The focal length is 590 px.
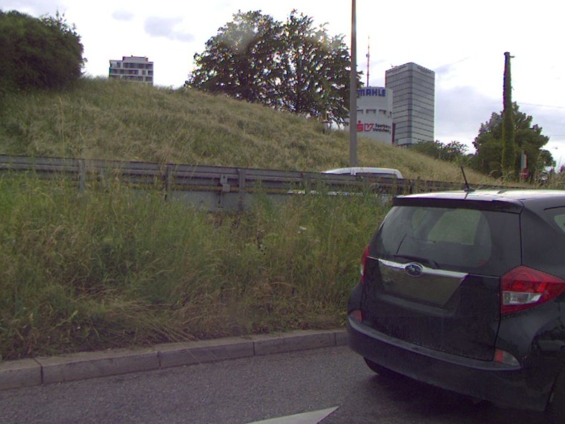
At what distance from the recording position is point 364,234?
14.6ft

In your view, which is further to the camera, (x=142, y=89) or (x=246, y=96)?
(x=246, y=96)

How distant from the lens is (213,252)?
639 centimetres

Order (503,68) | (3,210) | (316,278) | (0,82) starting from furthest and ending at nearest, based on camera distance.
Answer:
(503,68)
(0,82)
(316,278)
(3,210)

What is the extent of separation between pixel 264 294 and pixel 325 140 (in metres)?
32.2

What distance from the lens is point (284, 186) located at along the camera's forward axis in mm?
9674

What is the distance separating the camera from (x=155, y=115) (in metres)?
30.1

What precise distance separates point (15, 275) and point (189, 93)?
112 ft

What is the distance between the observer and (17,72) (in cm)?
2903

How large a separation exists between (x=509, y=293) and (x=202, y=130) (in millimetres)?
27781

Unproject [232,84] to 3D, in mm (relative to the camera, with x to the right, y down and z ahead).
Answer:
(-4299, -10413, 50111)

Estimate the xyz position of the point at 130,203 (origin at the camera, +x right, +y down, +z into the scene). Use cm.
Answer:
(-190, -10, 721)

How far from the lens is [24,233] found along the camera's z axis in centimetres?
539

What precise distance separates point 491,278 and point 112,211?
430 cm

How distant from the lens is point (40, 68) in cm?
2985

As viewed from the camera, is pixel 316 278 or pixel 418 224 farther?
pixel 316 278

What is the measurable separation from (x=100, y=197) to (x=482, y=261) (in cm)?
508

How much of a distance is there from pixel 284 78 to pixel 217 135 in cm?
2076

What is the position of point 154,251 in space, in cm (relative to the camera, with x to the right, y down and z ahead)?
(-134, 40, 611)

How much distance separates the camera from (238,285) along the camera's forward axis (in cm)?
639

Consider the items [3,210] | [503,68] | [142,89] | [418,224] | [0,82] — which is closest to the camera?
[418,224]

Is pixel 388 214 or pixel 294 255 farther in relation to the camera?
pixel 294 255

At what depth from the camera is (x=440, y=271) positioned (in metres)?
3.98
